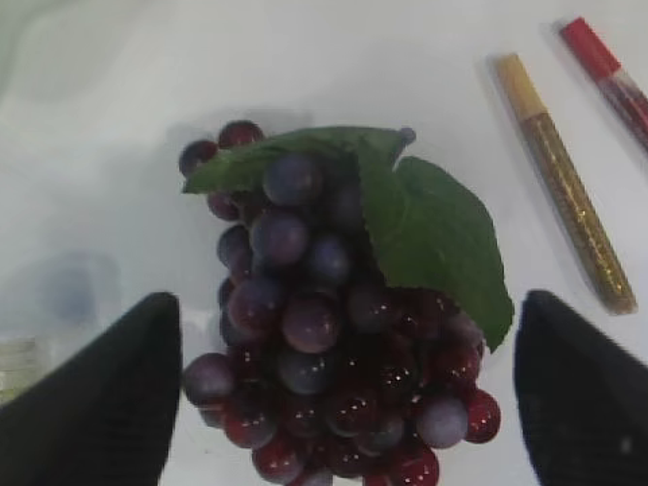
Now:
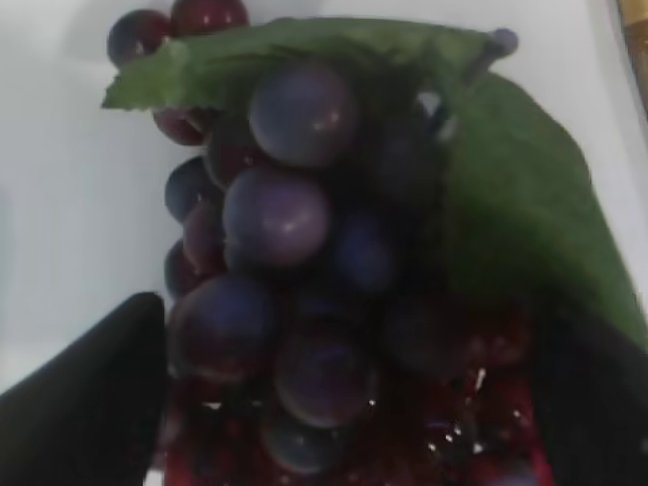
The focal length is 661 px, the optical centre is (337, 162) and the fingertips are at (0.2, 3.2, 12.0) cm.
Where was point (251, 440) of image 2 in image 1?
[275, 388]
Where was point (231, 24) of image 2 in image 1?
[254, 143]
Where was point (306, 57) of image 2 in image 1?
[293, 151]
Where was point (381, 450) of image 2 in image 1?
[355, 384]
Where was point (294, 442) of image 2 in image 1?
[298, 372]
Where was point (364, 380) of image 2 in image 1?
[333, 325]
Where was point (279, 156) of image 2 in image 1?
[279, 202]
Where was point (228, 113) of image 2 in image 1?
[253, 191]
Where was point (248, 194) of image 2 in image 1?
[265, 223]
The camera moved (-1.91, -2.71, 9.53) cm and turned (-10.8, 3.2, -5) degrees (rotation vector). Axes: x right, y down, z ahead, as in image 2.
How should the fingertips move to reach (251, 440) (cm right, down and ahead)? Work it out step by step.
Same point in image 1: (275, 388)
Lens distortion: small
Corrected for the turn = (275, 388) rotated by (10.8, -3.2, 5) degrees = (228, 250)
Shift in y = 250 - 440 = -190 px
Pixels from centre = 250 - 162 = 88 px
Depth = (focal length * move down - pixels from centre * move ahead) / shift = (661 * (-2.71) - 88 * 9.53) / (-190) = (-1791.31 - 838.64) / (-190) = -2629.95 / (-190) = 13.8 cm
Right of the camera = (x - centre x) * depth / focal length = (251 - 337) * 13.8 / 661 = -1.8 cm
Down from the camera = (y - centre y) * depth / focal length = (440 - 162) * 13.8 / 661 = 5.8 cm
From the fingertips = (right, down, depth) - fingertips = (-1.8, 5.8, 13.8) - (0.2, 3.2, 12.0) = (-2.0, 2.6, 1.8) cm
Between the fingers? no
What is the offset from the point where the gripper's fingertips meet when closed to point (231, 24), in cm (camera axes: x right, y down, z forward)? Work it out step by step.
Same point in image 1: (254, 143)
Lens distortion: small
Corrected for the turn = (254, 143) rotated by (10.8, -3.2, 5) degrees = (221, 6)
Shift in y = 6 - 24 = -18 px
Pixels from centre = 6 - 162 = -156 px
Depth = (focal length * move down - pixels from centre * move ahead) / shift = (661 * (-2.71) - (-156) * 9.53) / (-18) = (-1791.31 - (-1486.68)) / (-18) = -304.63 / (-18) = 16.9 cm
Right of the camera = (x - centre x) * depth / focal length = (231 - 337) * 16.9 / 661 = -2.7 cm
Down from the camera = (y - centre y) * depth / focal length = (24 - 162) * 16.9 / 661 = -3.5 cm
From the fingertips = (right, down, depth) - fingertips = (-2.7, -3.5, 16.9) - (0.2, 3.2, 12.0) = (-2.9, -6.7, 4.9) cm
Between the fingers? no
